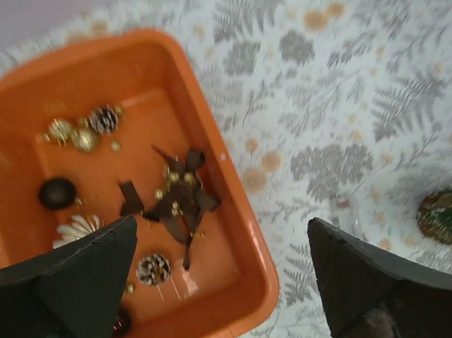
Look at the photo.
If you had to point to where the black ball @ (x=57, y=193) isn't, would you point left or right of centre? Return JSON.

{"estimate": "right"}

Going to the gold glitter ball @ (x=84, y=139) and then back again, does the gripper move rightward first, in the camera's view? Return JSON.

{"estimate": "no"}

If the gold glitter ball @ (x=84, y=139) slid a bit leftward in the camera's view, would the room between it and the gripper become smaller or larger? Return JSON.

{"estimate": "larger"}

Measuring x from the photo's centre, increasing to the right, is the black ball @ (x=57, y=193)'s horizontal error positive or negative? Return JSON.

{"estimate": "negative"}

